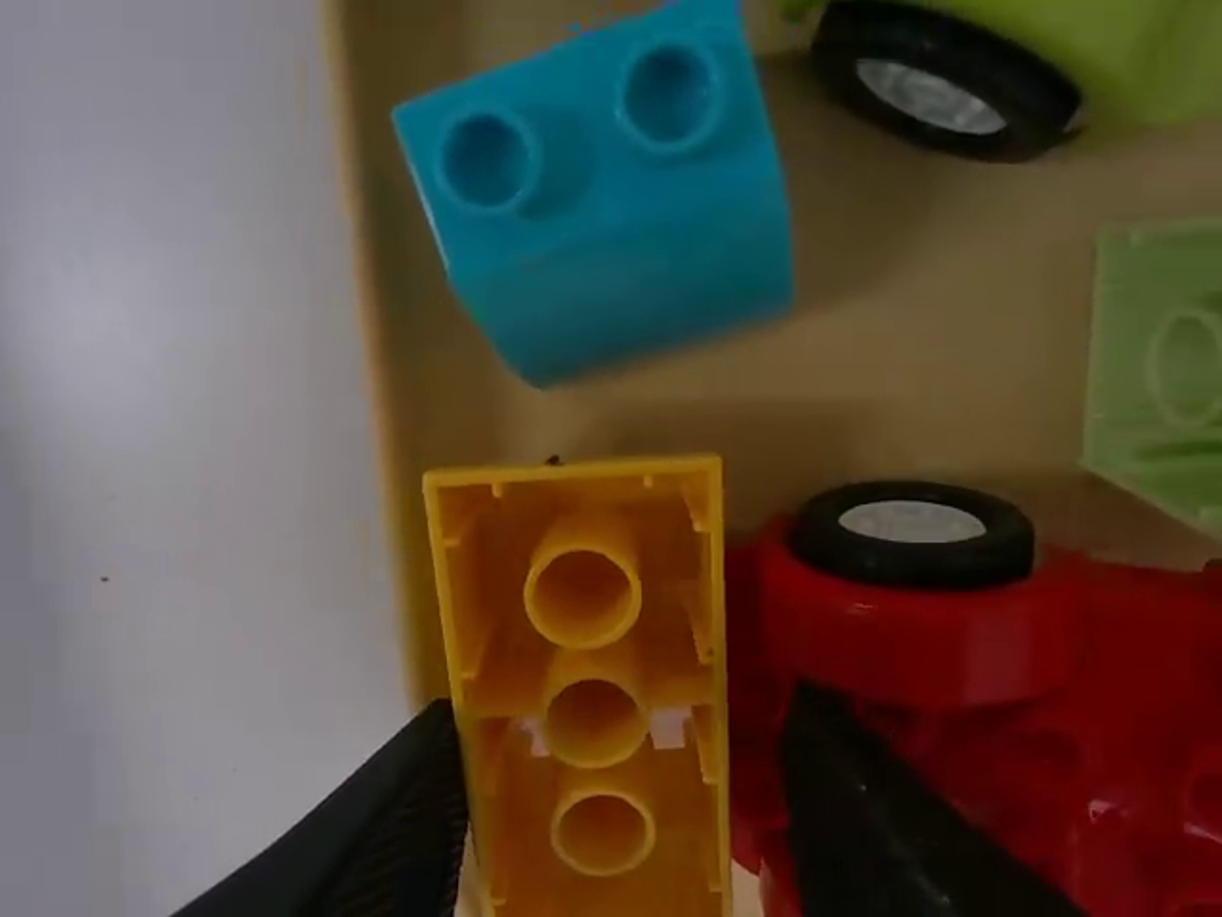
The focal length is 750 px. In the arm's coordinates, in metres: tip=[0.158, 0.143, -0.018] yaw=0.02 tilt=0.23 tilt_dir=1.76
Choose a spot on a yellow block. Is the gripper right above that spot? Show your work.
Yellow block: pixel (650, 669)
Spot straight below the gripper: (631, 736)
Offset right in the image: about 0.002 m
Offset up in the image: about 0.014 m
Image right, in the arm's axes = (cos(yaw), sin(yaw)) = (cos(0.02), sin(0.02)) = (1.000, 0.020)
Image up, in the arm's axes = (-sin(yaw), cos(yaw)) = (-0.020, 1.000)
Move = offset right * image right + offset up * image up = 0.002 * (1.000, 0.020) + 0.014 * (-0.020, 1.000) = (0.002, 0.014) m
New position = tip + move = (0.158, 0.143) + (0.002, 0.014) = (0.160, 0.157) m
Distance to move = sqrt(0.002^2 + 0.014^2) = 0.014 m
Lined up (within 0.02 m)? 0.014 < 0.02, so yes
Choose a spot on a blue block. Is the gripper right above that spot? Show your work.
Blue block: pixel (611, 228)
Spot straight below the gripper: (631, 736)
Offset right in the image: about -0.001 m
Offset up in the image: about 0.061 m
Image right, in the arm's axes = (cos(yaw), sin(yaw)) = (cos(0.02), sin(0.02)) = (1.000, 0.020)
Image up, in the arm's axes = (-sin(yaw), cos(yaw)) = (-0.020, 1.000)
Move = offset right * image right + offset up * image up = -0.001 * (1.000, 0.020) + 0.061 * (-0.020, 1.000) = (-0.002, 0.061) m
New position = tip + move = (0.158, 0.143) + (-0.002, 0.061) = (0.156, 0.204) m
Distance to move = sqrt((-0.002)^2 + 0.061^2) = 0.061 m
Lined up (within 0.02 m)? 0.061 >= 0.02, so no
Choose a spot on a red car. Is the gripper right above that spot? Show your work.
Red car: pixel (955, 661)
Spot straight below the gripper: (631, 736)
Offset right in the image: about 0.033 m
Offset up in the image: about 0.018 m
Image right, in the arm's axes = (cos(yaw), sin(yaw)) = (cos(0.02), sin(0.02)) = (1.000, 0.020)
Image up, in the arm's axes = (-sin(yaw), cos(yaw)) = (-0.020, 1.000)
Move = offset right * image right + offset up * image up = 0.033 * (1.000, 0.020) + 0.018 * (-0.020, 1.000) = (0.033, 0.019) m
New position = tip + move = (0.158, 0.143) + (0.033, 0.019) = (0.191, 0.162) m
Distance to move = sqrt(0.033^2 + 0.019^2) = 0.038 m
Lined up (within 0.02 m)? 0.038 >= 0.02, so no
